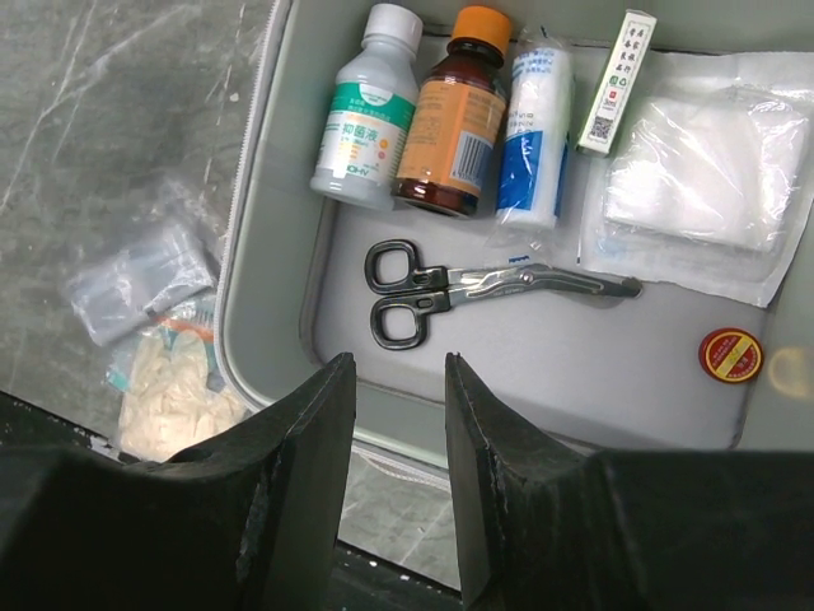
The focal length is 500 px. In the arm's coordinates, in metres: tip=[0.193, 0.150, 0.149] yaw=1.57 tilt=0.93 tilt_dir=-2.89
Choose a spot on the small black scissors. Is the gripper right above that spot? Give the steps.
Small black scissors: pixel (427, 292)
Where the gripper would land: (485, 339)
Gap right in the picture ≈ -0.031 m
Gap up in the picture ≈ 0.025 m
Picture right, in the arm's axes = (cos(yaw), sin(yaw)) = (cos(1.57), sin(1.57)) = (0.001, 1.000)
Picture up, in the arm's axes = (-sin(yaw), cos(yaw)) = (-1.000, 0.001)
Move = gap right × picture right + gap up × picture up = -0.031 × (0.001, 1.000) + 0.025 × (-1.000, 0.001) = (-0.025, -0.031) m
New position = tip + move = (0.193, 0.150) + (-0.025, -0.031) = (0.168, 0.119) m
Distance to move = √((-0.025)² + (-0.031)²) = 0.040 m
Lined up (within 0.02 m)? 0.040 ≥ 0.02, so no
